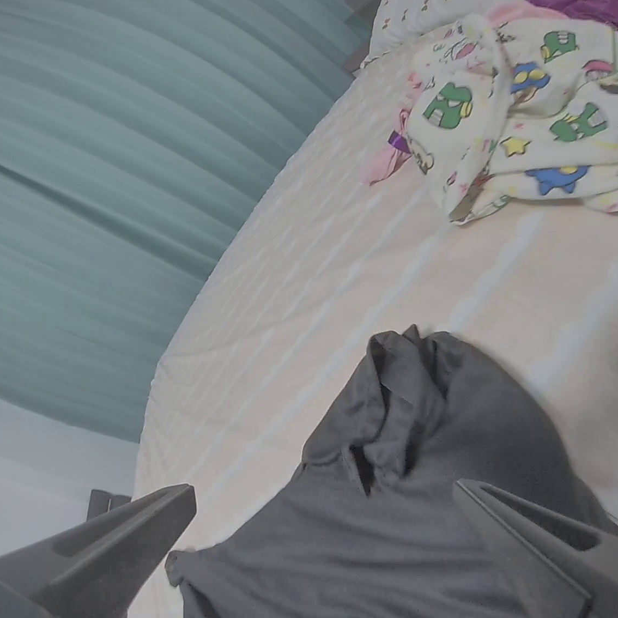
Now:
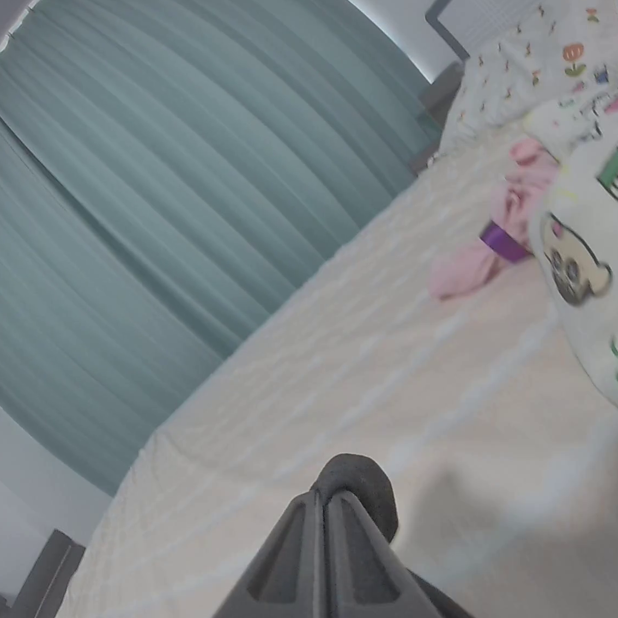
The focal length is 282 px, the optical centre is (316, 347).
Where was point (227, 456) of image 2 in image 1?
[243, 330]
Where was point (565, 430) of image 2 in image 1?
[427, 233]
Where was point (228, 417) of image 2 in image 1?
[232, 310]
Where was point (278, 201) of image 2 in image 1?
[222, 124]
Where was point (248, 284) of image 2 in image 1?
[210, 208]
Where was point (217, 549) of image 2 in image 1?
[257, 376]
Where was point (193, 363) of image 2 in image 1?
[175, 294]
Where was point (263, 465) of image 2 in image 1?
[274, 317]
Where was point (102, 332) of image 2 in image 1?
[82, 291]
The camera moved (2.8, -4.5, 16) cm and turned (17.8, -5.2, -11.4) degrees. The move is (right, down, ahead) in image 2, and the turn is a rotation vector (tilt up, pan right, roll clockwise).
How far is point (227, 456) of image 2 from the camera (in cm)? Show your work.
In image 1: (243, 330)
Lens distortion: too large to triangulate
Depth by eye ≈ 38.1 cm
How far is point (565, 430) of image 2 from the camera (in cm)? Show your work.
In image 1: (427, 233)
Lens distortion: too large to triangulate
Depth by eye ≈ 10.4 cm
